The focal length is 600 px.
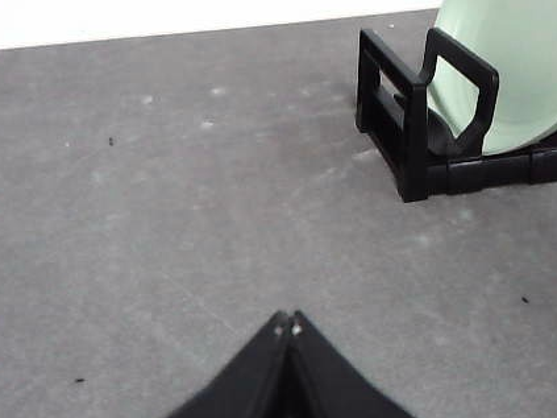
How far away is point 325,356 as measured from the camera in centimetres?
10.6

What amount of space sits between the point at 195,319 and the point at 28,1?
0.529m

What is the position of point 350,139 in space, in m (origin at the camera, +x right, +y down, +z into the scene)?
(0.056, -0.054, 0.462)

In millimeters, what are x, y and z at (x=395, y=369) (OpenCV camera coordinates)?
(53, 72, 267)

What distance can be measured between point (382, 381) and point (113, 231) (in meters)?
0.191

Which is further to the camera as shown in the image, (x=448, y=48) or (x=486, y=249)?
(x=448, y=48)

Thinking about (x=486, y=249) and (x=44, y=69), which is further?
(x=44, y=69)

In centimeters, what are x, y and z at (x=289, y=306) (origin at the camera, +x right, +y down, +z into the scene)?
(0.5, 5.0, 30.5)

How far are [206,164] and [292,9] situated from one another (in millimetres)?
373

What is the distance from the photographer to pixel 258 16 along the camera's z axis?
73.2 centimetres

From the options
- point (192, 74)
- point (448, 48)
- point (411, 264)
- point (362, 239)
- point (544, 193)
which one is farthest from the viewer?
point (192, 74)

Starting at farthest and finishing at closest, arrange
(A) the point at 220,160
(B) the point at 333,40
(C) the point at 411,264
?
(B) the point at 333,40, (A) the point at 220,160, (C) the point at 411,264

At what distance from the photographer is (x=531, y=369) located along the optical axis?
26.3cm

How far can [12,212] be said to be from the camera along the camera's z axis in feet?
1.278

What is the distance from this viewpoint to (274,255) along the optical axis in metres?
0.342

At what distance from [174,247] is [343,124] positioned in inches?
7.81

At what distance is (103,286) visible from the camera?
1.064ft

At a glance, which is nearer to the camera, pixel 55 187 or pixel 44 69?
pixel 55 187

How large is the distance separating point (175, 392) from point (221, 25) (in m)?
0.556

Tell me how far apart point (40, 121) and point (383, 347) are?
36.8cm

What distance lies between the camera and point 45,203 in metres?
0.398

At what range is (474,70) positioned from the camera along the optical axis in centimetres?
37.6

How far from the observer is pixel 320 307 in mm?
303
